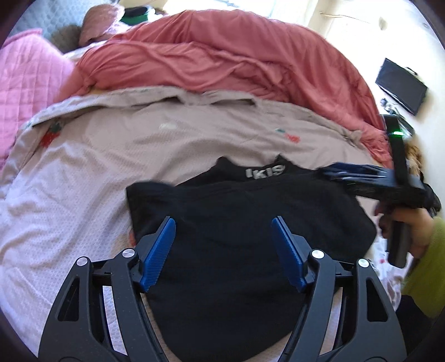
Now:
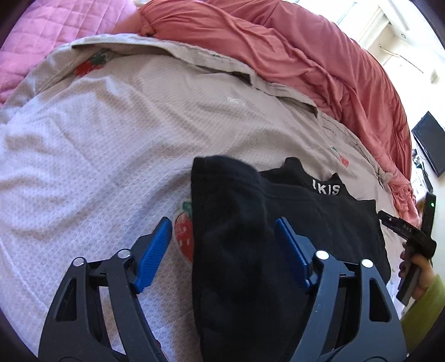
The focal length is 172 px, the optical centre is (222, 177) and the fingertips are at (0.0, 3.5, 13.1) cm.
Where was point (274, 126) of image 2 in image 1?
[199, 136]
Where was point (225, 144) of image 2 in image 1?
[156, 168]
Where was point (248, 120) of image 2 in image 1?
[176, 140]
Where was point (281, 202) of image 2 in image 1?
[202, 201]
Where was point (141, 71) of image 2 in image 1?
[87, 129]
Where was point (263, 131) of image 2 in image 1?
[189, 144]
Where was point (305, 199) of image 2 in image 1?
[229, 191]
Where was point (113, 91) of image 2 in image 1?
[71, 153]
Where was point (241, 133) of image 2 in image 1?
[168, 154]
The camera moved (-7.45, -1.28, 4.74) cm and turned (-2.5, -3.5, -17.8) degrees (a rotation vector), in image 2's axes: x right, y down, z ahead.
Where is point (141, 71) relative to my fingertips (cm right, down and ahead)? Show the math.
In image 1: (87, 129)
Lens distortion: too large to triangulate
Estimated depth ~ 19.2 cm
Right of the camera ~ -11.6 cm
Down from the camera ~ -15.3 cm
Offset = (right, down, depth) - fingertips = (-11.6, -15.3, 19.2) - (0.0, 3.5, 13.1) = (-11.6, -18.8, 6.1) cm
Between the fingers? no
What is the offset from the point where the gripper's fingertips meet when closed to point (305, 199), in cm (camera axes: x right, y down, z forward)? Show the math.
In image 1: (229, 191)
Lens distortion: too large to triangulate
Estimated depth ~ 16.2 cm
Right of the camera ~ 8.6 cm
Down from the camera ~ 2.2 cm
Offset = (right, down, depth) - fingertips = (8.6, 2.2, 16.2) - (0.0, 3.5, 13.1) = (8.6, -1.3, 3.1) cm
Between the fingers? no
